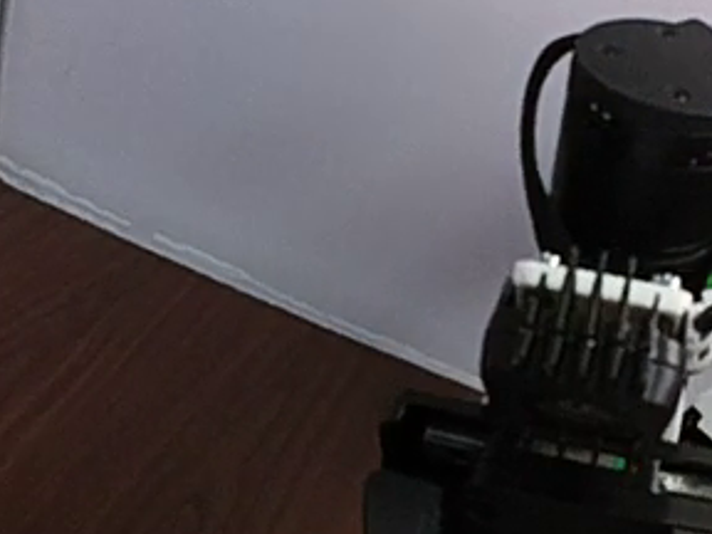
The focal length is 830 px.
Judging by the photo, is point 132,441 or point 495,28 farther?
point 495,28

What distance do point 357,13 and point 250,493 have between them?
40.2 centimetres

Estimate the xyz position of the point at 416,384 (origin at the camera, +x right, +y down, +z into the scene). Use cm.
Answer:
(5.3, 10.4, 72.8)

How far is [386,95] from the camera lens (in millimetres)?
714

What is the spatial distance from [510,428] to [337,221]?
59.2 cm

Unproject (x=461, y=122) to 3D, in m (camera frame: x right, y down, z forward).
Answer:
(0.090, -0.124, 0.703)

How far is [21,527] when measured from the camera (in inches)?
19.33

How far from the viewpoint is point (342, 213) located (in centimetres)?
77.7

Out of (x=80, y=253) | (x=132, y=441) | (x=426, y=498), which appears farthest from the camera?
(x=80, y=253)

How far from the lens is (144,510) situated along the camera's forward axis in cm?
53.3

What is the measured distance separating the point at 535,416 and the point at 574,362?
0.024 m

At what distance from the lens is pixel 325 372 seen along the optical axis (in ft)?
2.339

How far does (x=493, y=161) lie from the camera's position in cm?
70.9

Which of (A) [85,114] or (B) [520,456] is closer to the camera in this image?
(B) [520,456]

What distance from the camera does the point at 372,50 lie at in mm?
702

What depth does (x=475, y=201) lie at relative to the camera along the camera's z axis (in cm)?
73.0

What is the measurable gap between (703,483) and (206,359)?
534mm

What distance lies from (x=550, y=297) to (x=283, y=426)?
51.3 cm

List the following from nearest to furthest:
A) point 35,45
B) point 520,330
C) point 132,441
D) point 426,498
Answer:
point 520,330
point 426,498
point 132,441
point 35,45

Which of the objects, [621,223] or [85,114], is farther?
[85,114]

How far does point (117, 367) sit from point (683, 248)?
51.4cm

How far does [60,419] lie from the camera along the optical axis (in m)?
0.580

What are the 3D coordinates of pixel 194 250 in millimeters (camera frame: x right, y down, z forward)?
(-167, -16, 850)
